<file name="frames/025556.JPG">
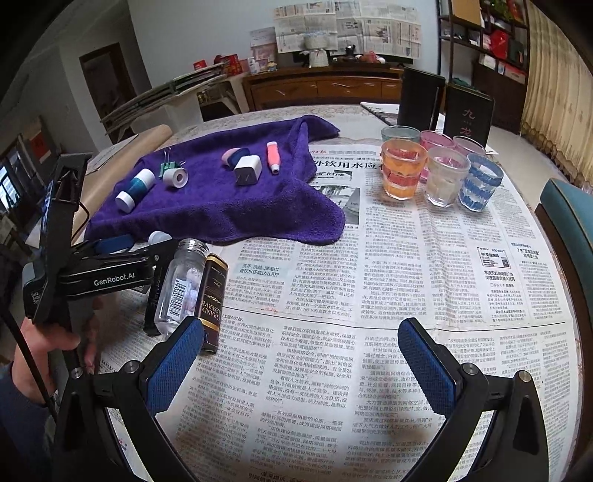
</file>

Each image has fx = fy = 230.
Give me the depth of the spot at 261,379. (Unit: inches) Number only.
5.2

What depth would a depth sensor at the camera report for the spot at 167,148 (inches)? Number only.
13.6

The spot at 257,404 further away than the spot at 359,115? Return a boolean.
False

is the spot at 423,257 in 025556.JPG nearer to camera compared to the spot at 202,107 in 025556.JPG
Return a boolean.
True

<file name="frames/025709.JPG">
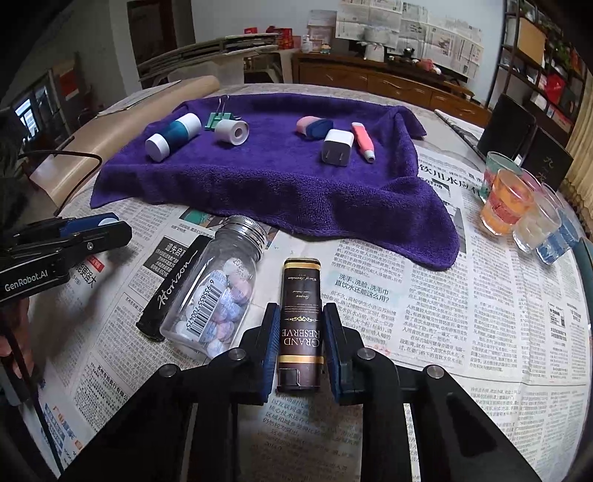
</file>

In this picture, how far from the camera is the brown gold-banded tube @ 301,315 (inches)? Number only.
4.4

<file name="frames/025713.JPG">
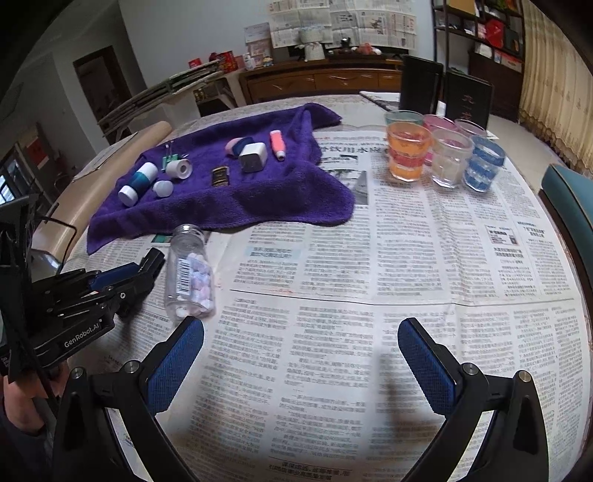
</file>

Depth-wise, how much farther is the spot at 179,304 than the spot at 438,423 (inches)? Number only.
1.8

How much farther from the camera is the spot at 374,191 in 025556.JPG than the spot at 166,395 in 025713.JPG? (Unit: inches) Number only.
6.7

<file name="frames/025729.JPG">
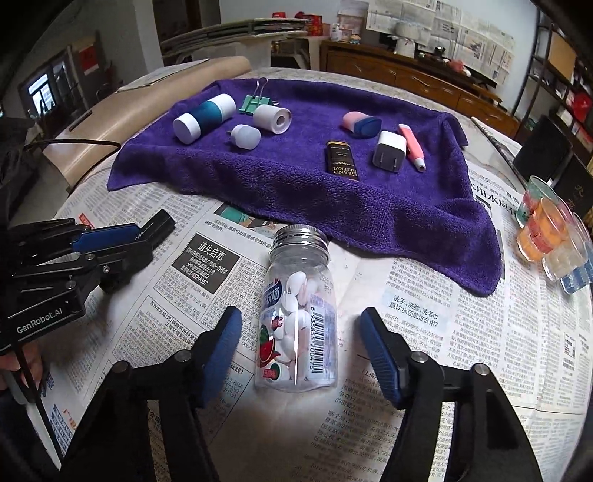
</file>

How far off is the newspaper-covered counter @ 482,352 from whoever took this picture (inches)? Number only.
4.0

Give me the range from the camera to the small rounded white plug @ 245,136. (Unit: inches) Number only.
7.3

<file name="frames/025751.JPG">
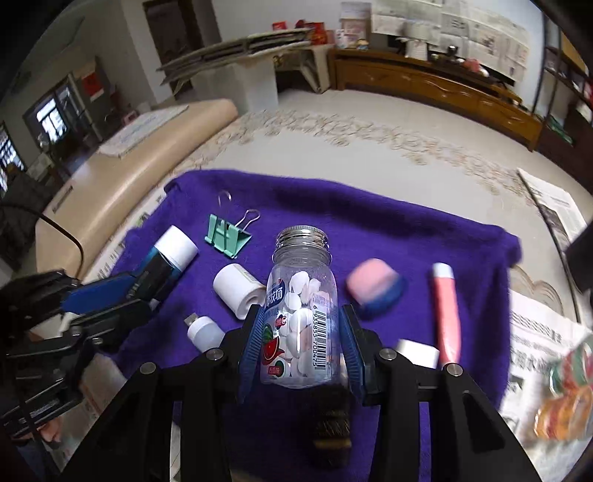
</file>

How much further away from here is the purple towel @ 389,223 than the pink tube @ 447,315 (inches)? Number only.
1.7

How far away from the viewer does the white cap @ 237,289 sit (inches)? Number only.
5.6

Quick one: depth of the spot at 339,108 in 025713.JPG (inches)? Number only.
14.7

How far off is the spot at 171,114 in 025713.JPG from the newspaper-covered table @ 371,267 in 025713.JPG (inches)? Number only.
63.2

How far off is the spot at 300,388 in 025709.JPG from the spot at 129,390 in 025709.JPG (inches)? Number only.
4.2

